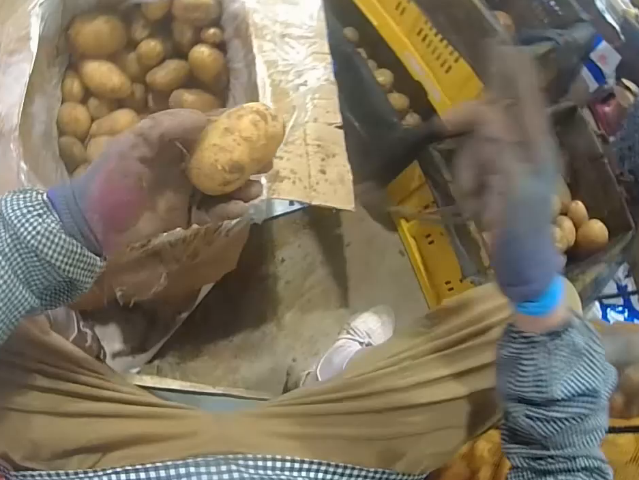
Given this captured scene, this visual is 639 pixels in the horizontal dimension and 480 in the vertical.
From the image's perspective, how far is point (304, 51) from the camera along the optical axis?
67.0 cm

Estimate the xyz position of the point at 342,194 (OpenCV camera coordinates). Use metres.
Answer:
(0.034, -0.066, 0.611)

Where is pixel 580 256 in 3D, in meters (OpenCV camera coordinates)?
(0.703, 0.064, 0.963)

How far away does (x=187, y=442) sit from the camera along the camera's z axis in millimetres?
375

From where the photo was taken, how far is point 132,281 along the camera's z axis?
52.8 centimetres

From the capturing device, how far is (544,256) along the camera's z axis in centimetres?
27.1

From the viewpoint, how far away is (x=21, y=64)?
48.1cm

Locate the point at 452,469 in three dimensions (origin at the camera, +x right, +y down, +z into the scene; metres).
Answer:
(0.263, 0.420, 0.666)

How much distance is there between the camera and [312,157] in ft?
2.010

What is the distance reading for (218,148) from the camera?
0.958 feet

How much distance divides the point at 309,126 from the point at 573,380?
1.674ft

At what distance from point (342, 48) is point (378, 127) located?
18.1 cm

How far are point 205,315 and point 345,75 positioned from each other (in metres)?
0.525

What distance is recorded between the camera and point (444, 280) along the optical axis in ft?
2.799

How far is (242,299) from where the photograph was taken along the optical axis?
31.20 inches
